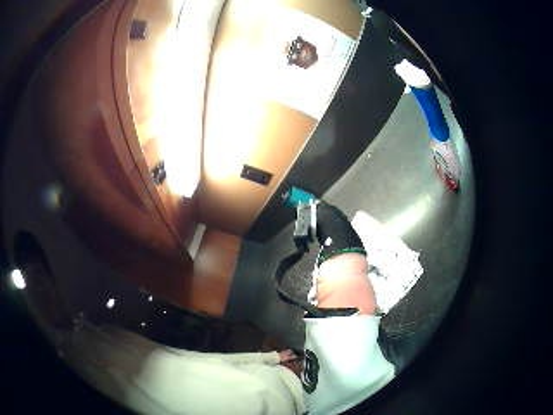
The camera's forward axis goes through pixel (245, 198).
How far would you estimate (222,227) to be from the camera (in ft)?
3.508

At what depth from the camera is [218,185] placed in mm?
679

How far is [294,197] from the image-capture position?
512mm

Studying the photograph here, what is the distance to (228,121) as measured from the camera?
406mm

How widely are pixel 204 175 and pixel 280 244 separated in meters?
0.610

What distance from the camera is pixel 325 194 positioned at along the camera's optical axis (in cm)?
53.8

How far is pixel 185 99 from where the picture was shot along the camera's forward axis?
10.75 inches

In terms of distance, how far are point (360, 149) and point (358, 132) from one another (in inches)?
2.66

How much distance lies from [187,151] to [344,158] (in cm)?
53.9

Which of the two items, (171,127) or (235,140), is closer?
(171,127)

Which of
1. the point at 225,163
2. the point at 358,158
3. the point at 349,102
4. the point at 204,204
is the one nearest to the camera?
the point at 349,102

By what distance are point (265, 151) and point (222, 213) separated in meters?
0.554

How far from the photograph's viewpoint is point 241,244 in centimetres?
109.0

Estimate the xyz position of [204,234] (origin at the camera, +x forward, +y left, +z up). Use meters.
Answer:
(1.062, 0.336, -0.297)

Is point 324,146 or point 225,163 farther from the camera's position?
point 225,163

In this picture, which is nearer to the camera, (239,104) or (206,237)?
(239,104)

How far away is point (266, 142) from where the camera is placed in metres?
0.443

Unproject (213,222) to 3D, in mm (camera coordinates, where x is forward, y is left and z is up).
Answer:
(1031, 252, -187)

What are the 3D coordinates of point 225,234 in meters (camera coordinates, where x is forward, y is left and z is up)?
(1.104, 0.167, -0.303)

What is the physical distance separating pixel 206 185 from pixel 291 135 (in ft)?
1.592

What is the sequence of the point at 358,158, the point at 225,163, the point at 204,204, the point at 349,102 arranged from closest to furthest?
the point at 349,102, the point at 358,158, the point at 225,163, the point at 204,204

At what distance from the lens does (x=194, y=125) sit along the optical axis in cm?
37.3

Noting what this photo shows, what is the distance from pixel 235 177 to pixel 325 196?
41.3 centimetres
